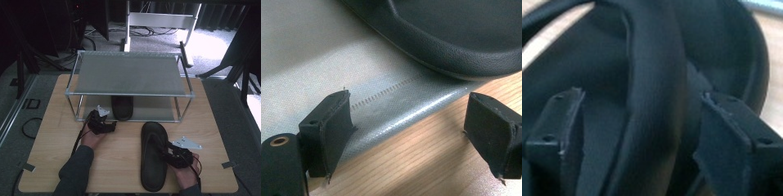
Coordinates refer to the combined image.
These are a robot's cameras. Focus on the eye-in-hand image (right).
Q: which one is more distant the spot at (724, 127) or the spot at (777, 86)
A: the spot at (777, 86)
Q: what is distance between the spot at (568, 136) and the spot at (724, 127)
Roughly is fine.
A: roughly 4 cm
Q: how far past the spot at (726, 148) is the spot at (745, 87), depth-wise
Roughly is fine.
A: roughly 7 cm
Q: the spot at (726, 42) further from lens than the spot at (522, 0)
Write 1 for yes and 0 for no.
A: 0
